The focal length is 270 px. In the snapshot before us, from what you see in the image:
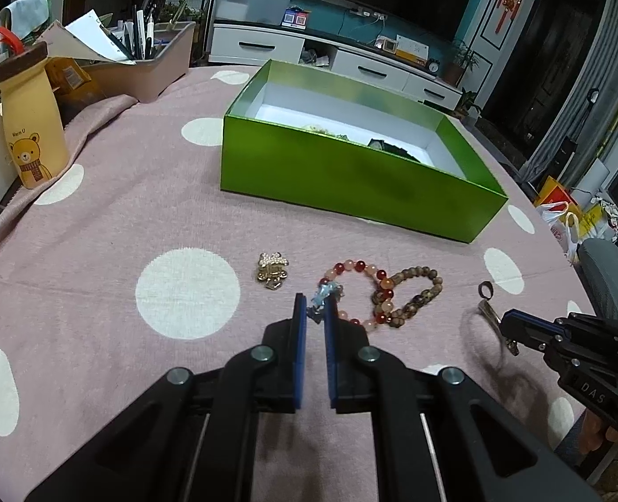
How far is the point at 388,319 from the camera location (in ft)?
0.616

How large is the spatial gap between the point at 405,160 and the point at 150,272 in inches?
8.16

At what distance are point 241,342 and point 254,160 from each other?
0.136 metres

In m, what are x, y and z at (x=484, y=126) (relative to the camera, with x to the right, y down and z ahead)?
(1.922, -1.329, 2.289)

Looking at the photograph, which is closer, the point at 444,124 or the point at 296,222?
the point at 296,222

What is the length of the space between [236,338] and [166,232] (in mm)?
98

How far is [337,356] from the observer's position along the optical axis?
0.083 m

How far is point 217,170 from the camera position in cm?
24.4

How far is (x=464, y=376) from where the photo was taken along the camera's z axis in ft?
0.211

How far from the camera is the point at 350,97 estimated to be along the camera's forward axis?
1.112 ft

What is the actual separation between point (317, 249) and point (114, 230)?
0.544 ft

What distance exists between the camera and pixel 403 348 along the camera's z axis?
18.0 centimetres

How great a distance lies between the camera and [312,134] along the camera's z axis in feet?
0.605

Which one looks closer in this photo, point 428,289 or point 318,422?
point 318,422

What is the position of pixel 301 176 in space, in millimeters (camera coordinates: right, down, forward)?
(-6, -61, 215)

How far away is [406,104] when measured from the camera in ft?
1.113
